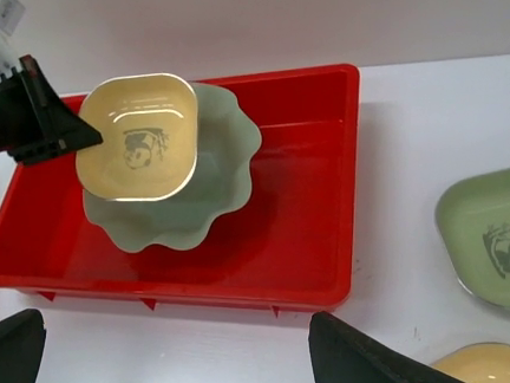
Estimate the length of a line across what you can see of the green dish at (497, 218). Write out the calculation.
Actual span ≈ 13.4 cm
Edge pixels: (497, 171), (497, 304)
Span in pixels = 304 - 171 = 133 px
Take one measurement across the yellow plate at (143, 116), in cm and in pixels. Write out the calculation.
Actual span ≈ 14.1 cm
Edge pixels: (135, 200), (138, 76)
Span in pixels = √((138 - 135)² + (200 - 76)²) = 124 px
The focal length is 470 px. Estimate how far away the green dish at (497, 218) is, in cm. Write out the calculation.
Distance = focal length · actual span / span in pixels = 470 · 13.4 / 133 = 47.4 cm
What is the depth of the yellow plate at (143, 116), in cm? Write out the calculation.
Distance = focal length · actual span / span in pixels = 470 · 14.1 / 124 = 53.4 cm
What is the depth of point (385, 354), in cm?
10.2
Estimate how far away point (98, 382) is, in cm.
53.1
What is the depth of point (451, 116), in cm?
53.6
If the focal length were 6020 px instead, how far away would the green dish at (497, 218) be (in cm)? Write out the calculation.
Distance = focal length · actual span / span in pixels = 6020 · 13.4 / 133 = 606.5 cm
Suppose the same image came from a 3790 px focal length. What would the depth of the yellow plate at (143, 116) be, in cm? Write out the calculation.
Distance = focal length · actual span / span in pixels = 3790 · 14.1 / 124 = 431.0 cm
